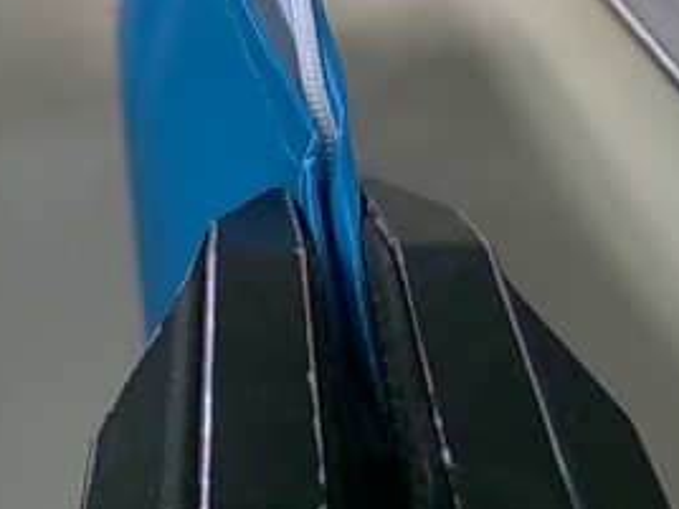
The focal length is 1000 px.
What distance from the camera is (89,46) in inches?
9.51

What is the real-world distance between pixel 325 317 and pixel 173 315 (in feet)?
0.04

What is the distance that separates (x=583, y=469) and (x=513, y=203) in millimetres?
130

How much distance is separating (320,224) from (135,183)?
120mm

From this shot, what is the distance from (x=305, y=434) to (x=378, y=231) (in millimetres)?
21

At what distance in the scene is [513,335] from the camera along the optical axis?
7.1cm

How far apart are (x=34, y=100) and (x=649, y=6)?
14.2 cm

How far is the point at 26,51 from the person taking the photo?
0.795ft

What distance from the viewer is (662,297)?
0.18 metres

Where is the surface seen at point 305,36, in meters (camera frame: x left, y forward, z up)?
(0.004, 0.102, 0.022)

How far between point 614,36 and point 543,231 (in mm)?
63

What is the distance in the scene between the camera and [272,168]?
0.325 ft

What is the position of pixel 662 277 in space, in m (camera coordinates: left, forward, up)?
(-0.055, 0.180, -0.003)

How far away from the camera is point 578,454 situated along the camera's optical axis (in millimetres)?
66

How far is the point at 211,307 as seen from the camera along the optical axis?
0.07 m

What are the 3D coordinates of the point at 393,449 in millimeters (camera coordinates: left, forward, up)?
(-3, 68, -13)

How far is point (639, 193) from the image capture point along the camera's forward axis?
194 millimetres

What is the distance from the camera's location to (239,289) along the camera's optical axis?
0.07 m
